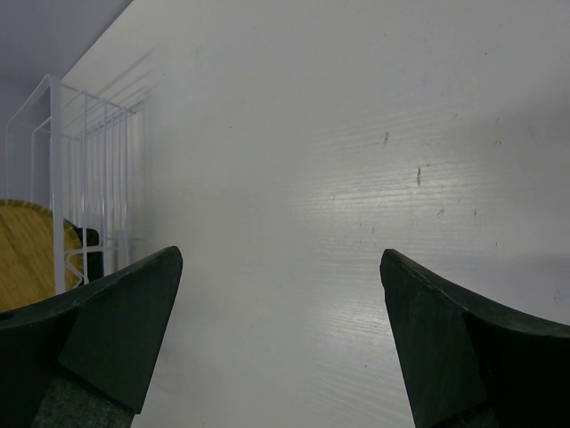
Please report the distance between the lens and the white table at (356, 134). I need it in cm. That's 26.5cm.
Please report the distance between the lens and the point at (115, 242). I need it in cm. That's 57.9cm.
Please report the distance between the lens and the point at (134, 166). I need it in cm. That's 52.7cm.
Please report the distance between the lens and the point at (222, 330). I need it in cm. That's 38.3cm.
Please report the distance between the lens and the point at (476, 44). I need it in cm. That's 20.8cm.
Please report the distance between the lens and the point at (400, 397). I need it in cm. That's 24.3cm.
